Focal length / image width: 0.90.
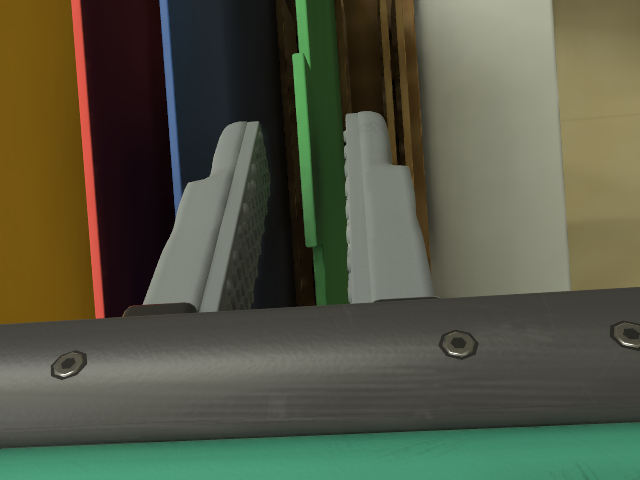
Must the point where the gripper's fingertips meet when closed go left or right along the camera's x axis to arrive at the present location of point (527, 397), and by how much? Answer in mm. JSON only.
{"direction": "right", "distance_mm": 27}

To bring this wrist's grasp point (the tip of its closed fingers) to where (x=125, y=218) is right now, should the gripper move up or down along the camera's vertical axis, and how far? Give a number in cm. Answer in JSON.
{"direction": "down", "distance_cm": 1.9}

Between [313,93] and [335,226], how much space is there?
0.209ft

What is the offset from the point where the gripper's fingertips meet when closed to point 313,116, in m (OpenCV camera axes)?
(0.002, -0.008, -0.007)

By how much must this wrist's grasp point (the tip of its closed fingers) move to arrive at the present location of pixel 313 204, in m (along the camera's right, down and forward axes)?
(0.002, 0.017, -0.019)

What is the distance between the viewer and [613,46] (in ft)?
3.614

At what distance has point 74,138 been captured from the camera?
0.928 feet

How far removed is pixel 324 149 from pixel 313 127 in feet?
0.106

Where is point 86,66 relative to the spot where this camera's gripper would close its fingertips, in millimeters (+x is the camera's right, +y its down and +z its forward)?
(-63, -24, 3)

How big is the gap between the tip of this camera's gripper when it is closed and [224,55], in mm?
67

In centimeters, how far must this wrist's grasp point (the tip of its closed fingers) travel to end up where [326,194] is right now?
2.3

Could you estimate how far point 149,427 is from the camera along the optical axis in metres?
0.067

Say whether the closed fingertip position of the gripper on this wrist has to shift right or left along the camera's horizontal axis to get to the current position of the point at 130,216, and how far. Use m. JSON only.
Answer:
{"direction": "left", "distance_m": 0.058}

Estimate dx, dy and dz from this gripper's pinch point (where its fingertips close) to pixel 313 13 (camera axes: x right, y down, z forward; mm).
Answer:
(2, -44, 16)

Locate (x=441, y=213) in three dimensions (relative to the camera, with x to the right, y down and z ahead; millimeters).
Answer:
(78, -17, 373)

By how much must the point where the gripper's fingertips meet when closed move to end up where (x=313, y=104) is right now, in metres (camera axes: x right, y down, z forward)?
(0.002, -0.011, -0.004)

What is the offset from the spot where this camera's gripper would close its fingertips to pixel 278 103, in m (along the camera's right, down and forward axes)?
(-0.019, -0.048, 0.152)

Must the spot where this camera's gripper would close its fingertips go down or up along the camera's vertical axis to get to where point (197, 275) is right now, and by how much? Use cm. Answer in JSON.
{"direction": "down", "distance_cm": 3.2}

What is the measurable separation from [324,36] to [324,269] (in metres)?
0.107

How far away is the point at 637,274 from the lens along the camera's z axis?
3.638 feet
